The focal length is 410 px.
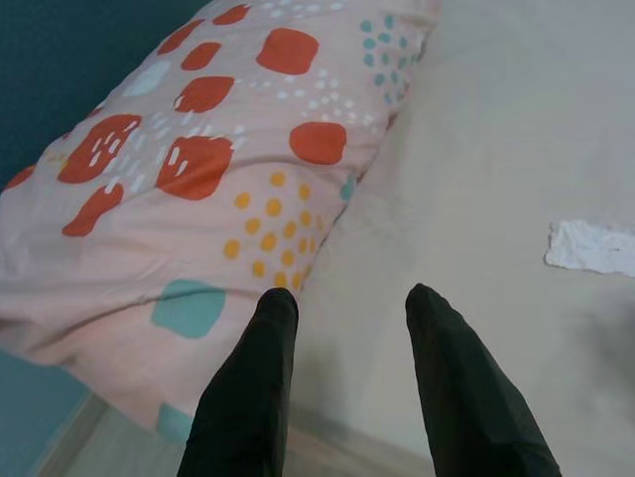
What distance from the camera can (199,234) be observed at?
0.306m

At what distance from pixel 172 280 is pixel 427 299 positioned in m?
0.235

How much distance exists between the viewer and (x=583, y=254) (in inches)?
14.50

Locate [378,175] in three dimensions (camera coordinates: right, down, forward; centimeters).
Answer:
(6.7, -7.1, 46.8)

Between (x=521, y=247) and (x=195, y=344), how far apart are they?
303 mm

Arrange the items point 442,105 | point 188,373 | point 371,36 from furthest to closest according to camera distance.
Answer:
point 442,105 > point 371,36 > point 188,373

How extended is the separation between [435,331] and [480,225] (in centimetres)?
35.5

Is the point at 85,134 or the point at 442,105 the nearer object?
the point at 85,134

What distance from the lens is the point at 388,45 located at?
1.396 feet

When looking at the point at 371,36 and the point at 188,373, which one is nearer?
the point at 188,373

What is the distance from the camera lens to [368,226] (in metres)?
0.434

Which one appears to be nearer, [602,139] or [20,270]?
[20,270]

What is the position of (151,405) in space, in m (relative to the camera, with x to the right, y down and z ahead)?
(-0.116, 0.116, 0.279)

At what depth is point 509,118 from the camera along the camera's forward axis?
0.476m

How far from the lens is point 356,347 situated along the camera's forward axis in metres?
0.367

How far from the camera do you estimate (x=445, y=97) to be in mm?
514

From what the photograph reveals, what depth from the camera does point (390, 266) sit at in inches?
15.86

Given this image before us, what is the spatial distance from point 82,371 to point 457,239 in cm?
34.8

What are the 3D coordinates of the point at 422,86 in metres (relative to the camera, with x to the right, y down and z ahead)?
(0.134, -0.198, 0.534)

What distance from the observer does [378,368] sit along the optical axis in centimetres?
35.3

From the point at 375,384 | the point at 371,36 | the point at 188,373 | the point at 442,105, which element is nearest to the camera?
the point at 188,373

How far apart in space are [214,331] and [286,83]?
230 mm
